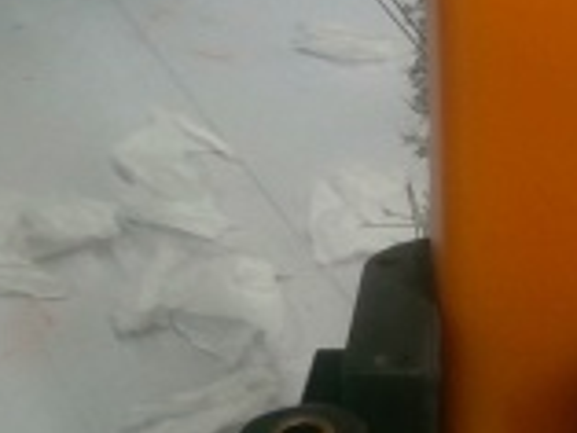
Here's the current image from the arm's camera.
From the camera, how far is the point at (119,67)? Approx. 0.36 m.
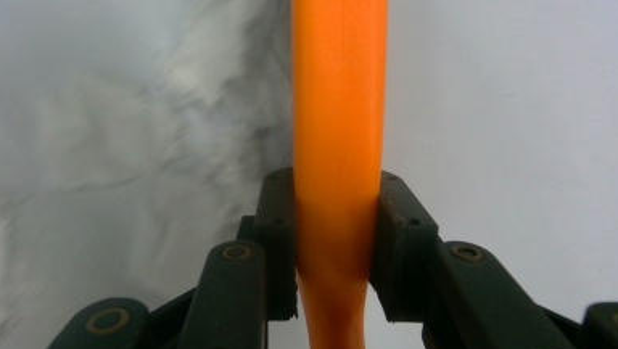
From the camera, how far is the point at (263,145)? Approx. 0.15 m.
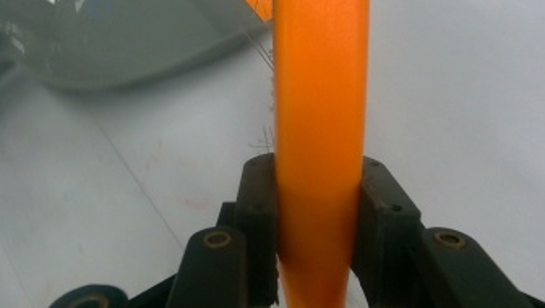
From the camera, how far is the point at (258,260)? Approx. 0.08 m.
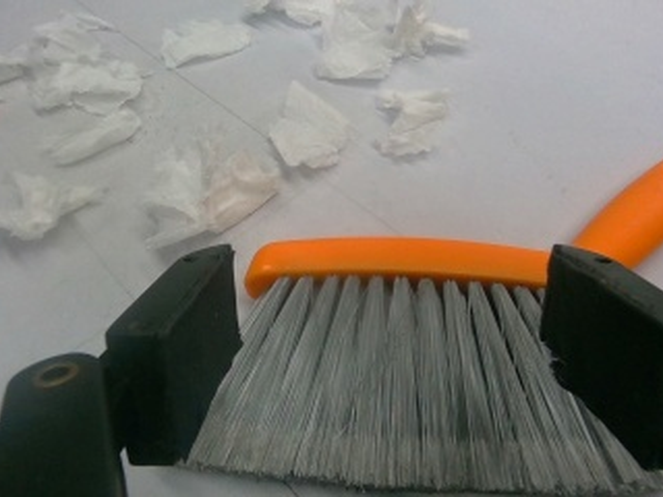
From the camera, how far is the point at (204,79)? Approx. 0.25 m.
